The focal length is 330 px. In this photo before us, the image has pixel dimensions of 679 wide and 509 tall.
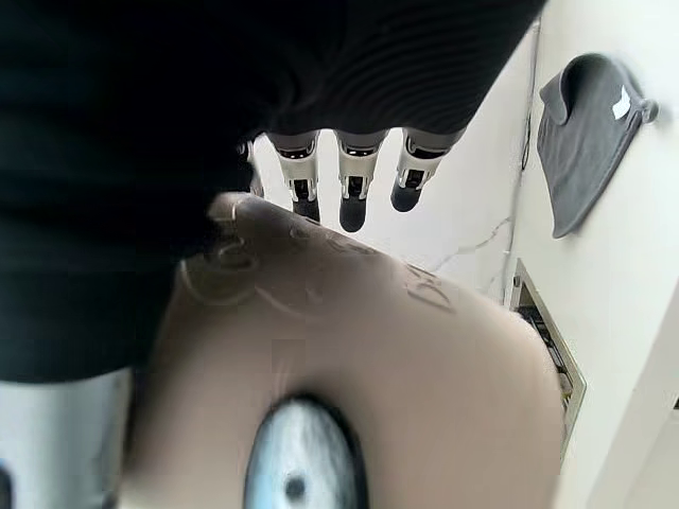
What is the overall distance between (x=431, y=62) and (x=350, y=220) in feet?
0.412

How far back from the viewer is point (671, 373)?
0.291 m

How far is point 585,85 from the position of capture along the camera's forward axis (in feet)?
1.387

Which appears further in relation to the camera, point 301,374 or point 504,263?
point 504,263

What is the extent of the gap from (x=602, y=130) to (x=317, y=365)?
19.30 inches

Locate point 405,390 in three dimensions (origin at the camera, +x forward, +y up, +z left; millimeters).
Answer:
(73, -27, -18)

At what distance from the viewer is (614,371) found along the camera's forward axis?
35.0 centimetres

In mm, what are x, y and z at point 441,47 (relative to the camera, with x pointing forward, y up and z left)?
(61, 41, -21)

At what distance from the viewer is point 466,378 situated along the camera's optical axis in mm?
77

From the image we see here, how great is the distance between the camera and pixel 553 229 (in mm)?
550

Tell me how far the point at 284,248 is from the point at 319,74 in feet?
0.135

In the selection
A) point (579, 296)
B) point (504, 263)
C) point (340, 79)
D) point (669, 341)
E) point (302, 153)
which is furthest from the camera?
point (504, 263)

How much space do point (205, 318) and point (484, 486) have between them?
68 millimetres

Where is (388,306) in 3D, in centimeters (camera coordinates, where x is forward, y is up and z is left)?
(8.2, -0.9, -1.6)

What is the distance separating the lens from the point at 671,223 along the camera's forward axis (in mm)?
277

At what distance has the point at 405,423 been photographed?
70mm

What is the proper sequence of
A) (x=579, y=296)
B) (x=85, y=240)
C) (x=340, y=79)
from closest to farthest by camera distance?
(x=85, y=240)
(x=340, y=79)
(x=579, y=296)

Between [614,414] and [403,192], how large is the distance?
1.220 feet

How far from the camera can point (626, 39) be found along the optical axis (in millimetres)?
348

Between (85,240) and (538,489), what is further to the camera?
(538,489)

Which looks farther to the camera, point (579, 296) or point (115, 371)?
point (579, 296)

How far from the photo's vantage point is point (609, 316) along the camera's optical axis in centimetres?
36.7
